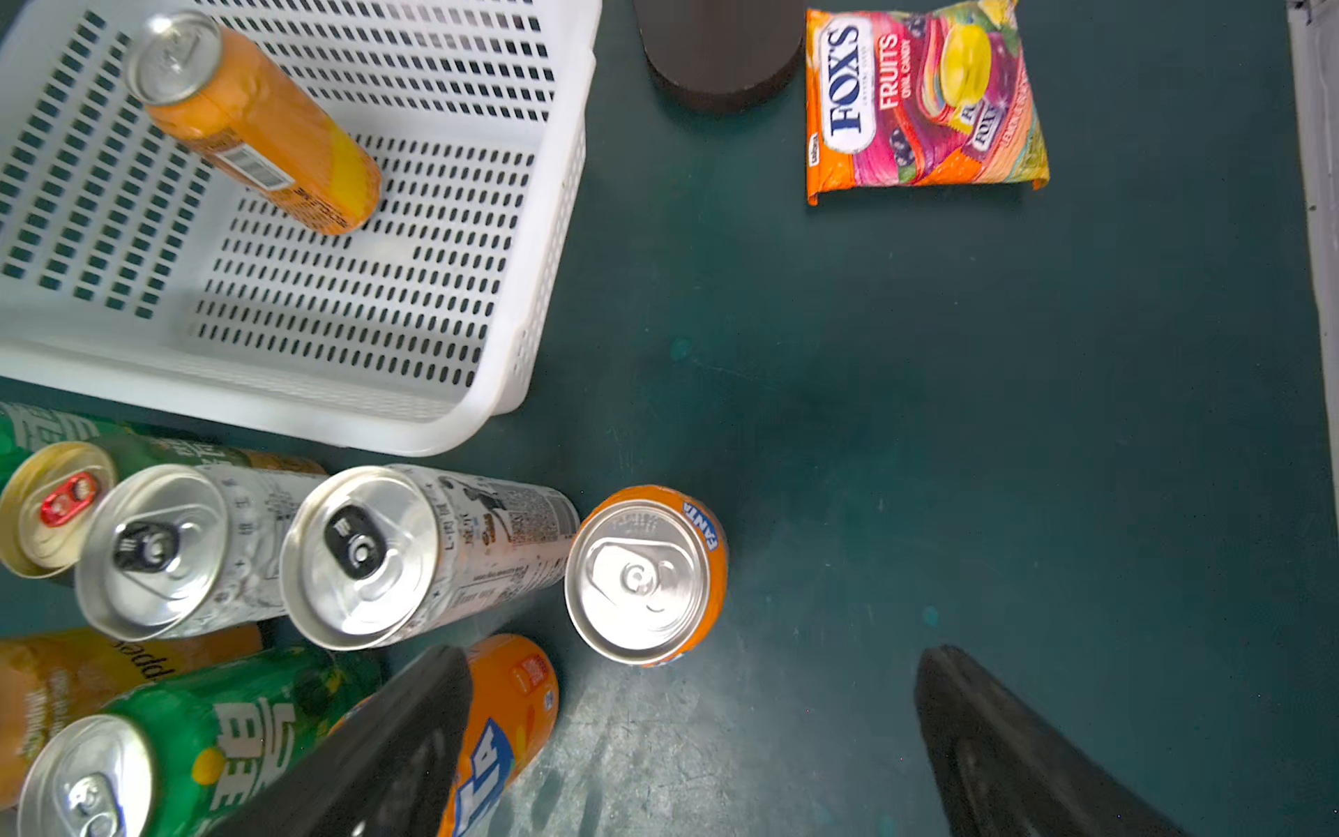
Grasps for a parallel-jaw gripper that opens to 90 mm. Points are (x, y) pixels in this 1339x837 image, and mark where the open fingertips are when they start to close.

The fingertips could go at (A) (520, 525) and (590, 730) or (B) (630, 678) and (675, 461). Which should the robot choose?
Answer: B

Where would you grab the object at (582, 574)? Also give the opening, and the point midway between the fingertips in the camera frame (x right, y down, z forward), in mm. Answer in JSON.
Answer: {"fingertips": [[615, 472], [700, 669]], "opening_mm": 86, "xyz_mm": [-11, 64, 207]}

